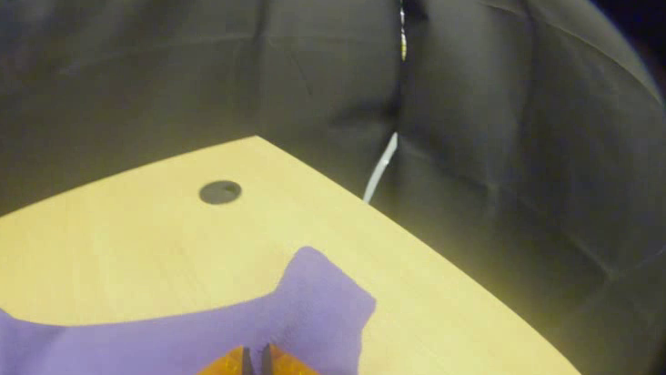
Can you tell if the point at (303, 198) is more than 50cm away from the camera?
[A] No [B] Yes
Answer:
[A]
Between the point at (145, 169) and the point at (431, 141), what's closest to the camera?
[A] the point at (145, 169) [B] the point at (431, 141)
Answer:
[A]
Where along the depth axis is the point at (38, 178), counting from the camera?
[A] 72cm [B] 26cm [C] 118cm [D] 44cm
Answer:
[B]
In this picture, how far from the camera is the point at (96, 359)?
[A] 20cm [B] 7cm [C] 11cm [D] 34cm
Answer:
[C]
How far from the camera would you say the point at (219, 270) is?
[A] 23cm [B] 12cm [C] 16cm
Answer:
[A]
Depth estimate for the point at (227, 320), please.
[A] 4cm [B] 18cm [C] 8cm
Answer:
[B]
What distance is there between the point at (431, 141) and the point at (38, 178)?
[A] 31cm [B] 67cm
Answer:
[B]
